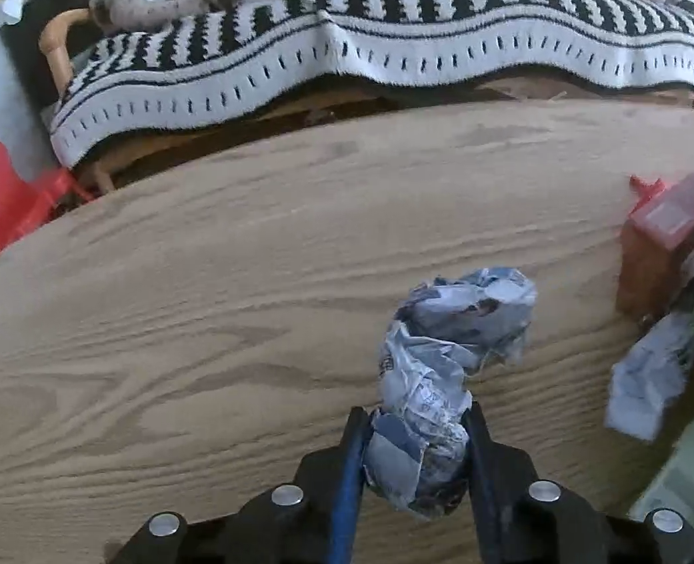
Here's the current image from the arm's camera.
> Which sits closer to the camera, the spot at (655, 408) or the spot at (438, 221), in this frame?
The spot at (655, 408)
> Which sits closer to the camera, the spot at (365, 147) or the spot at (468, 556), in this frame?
The spot at (468, 556)
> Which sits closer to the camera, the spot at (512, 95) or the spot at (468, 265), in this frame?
The spot at (468, 265)
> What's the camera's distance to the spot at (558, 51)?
65.3 centimeters
